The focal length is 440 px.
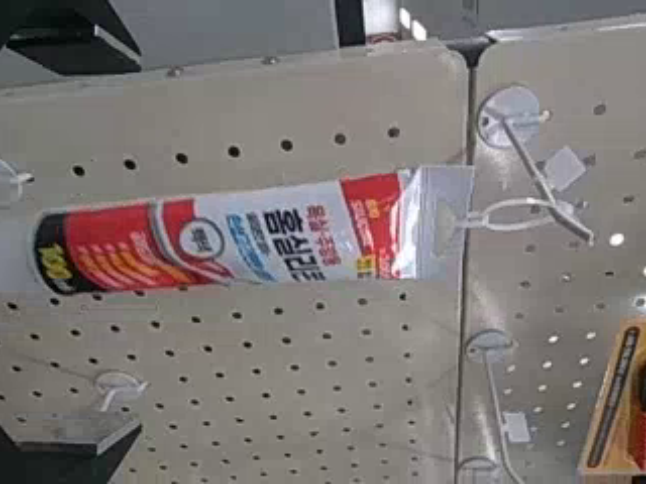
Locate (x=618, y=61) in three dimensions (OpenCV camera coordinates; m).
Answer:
(0.148, -0.091, 0.208)

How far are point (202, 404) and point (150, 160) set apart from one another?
21.0cm

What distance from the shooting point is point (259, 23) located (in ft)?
0.766

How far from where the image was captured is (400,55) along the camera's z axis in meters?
0.212

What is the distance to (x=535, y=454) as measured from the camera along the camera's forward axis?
0.405 metres

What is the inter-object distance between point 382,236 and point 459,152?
0.376ft

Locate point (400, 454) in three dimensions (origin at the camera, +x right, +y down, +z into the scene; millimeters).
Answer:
(73, 200, 402)

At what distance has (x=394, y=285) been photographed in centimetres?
28.9

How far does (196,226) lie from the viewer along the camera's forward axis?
147 mm

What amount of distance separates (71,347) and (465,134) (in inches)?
12.04

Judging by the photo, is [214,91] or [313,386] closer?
[214,91]

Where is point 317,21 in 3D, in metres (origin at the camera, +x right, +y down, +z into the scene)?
(-0.002, -0.117, 0.232)

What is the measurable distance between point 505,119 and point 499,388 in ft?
0.756

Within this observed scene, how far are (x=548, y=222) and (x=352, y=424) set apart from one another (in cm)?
23.5

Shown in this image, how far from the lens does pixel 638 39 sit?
20.1 centimetres

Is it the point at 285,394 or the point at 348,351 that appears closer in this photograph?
the point at 348,351

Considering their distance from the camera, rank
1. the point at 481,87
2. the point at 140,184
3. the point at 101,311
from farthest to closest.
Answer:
the point at 101,311 > the point at 140,184 > the point at 481,87

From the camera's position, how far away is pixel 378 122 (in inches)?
9.05

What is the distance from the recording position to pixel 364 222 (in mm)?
146

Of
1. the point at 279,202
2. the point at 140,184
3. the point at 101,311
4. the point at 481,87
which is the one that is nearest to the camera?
the point at 279,202

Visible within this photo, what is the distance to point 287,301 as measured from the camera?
299 millimetres

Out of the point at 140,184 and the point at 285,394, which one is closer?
the point at 140,184

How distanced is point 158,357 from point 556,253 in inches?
11.38
